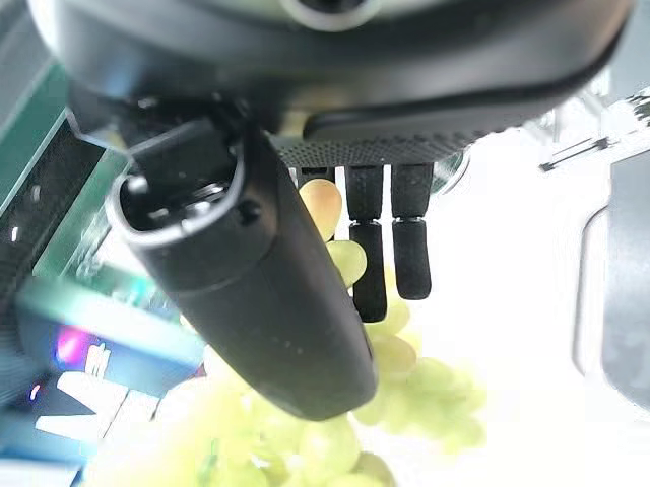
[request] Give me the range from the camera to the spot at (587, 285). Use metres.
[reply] 0.663 metres
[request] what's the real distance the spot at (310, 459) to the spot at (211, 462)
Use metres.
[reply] 0.028 metres
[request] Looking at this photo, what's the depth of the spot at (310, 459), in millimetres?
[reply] 92 millimetres
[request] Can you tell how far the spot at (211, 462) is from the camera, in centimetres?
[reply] 8.7 centimetres
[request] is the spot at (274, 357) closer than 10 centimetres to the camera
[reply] Yep
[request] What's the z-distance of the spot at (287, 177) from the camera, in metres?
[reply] 0.059 metres
